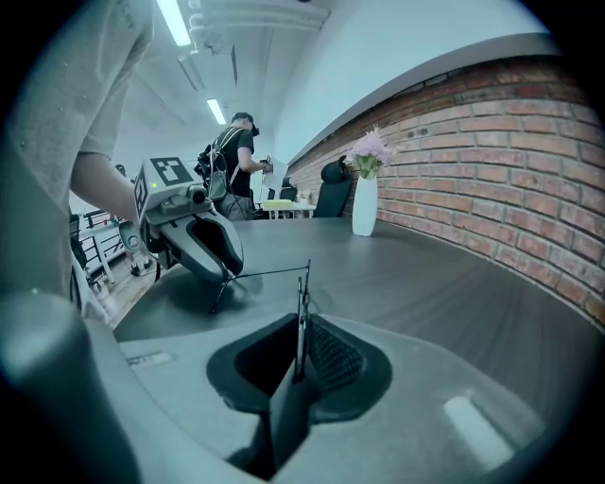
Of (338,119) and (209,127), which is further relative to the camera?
(209,127)

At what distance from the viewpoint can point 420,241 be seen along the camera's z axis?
42.4cm

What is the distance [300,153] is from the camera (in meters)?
1.83

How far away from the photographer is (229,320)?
0.439 ft

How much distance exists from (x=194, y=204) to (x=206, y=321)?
0.16m

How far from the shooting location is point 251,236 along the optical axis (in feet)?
1.45

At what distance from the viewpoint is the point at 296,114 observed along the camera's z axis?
1.69 m

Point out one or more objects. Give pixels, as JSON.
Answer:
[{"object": "person", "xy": [238, 152]}, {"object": "brick wall", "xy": [492, 162]}]

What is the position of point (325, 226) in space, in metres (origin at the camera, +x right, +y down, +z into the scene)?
(0.090, -0.062, 0.594)

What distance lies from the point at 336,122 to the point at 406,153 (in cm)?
65.9

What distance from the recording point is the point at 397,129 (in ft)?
1.83

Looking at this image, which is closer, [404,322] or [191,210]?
[404,322]

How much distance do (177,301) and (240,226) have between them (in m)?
0.48

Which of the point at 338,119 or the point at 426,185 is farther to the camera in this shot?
the point at 338,119

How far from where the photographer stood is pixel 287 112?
2.13 metres

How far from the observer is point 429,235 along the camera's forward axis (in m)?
0.50

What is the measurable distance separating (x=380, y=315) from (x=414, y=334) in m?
0.04

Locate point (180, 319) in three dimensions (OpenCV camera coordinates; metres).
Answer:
(-0.144, 0.090, 0.121)
